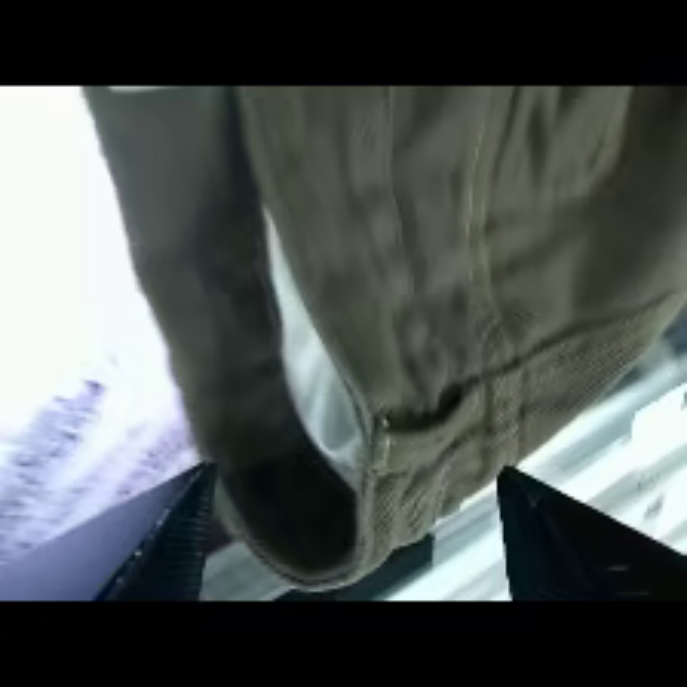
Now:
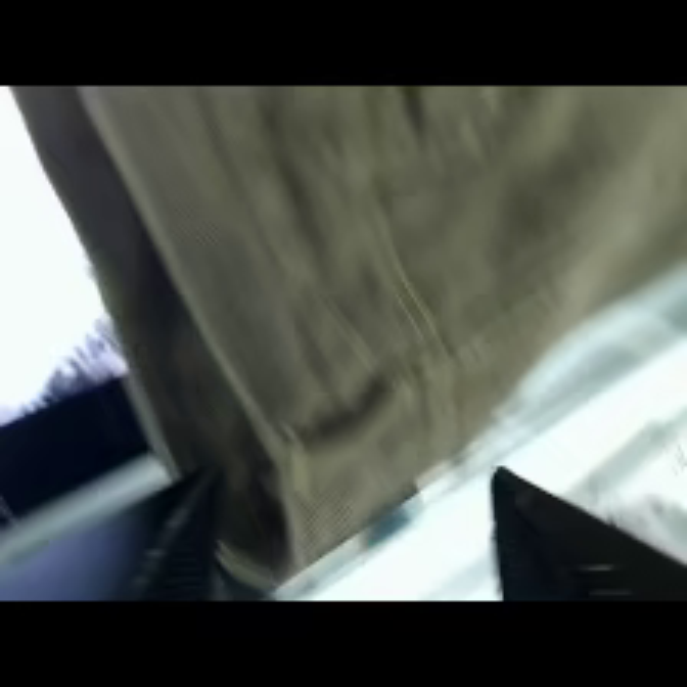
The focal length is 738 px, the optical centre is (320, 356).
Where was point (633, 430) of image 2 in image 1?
[612, 484]
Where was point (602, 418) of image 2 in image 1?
[588, 477]
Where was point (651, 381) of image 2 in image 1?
[634, 445]
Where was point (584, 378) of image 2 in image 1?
[577, 446]
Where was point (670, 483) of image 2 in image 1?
[635, 524]
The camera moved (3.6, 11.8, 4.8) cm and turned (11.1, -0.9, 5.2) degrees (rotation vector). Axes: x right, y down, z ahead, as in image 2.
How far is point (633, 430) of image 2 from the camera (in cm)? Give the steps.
Match in image 1: (612, 484)
Lens distortion: small
With the camera's turn undone = (612, 484) rotated by (-11.1, 0.9, -5.2) degrees = (659, 610)
Parallax in y = 610 - 430 = 180 px
Pixels from centre = 610 - 356 = 254 px
Depth = (focal length * move down - pixels from centre * move ahead) / parallax = (738 * 11.8 - 254 * 4.8) / 180 = (8708.4 - 1219.2) / 180 = 7489.2 / 180 = 41.6 cm
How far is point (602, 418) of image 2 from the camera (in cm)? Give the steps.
Match in image 1: (588, 477)
Lens distortion: small
With the camera's turn undone = (588, 477) rotated by (-11.1, 0.9, -5.2) degrees = (632, 604)
Parallax in y = 604 - 418 = 186 px
Pixels from centre = 604 - 356 = 248 px
Depth = (focal length * move down - pixels from centre * move ahead) / parallax = (738 * 11.8 - 248 * 4.8) / 186 = (8708.4 - 1190.4) / 186 = 7518 / 186 = 40.4 cm
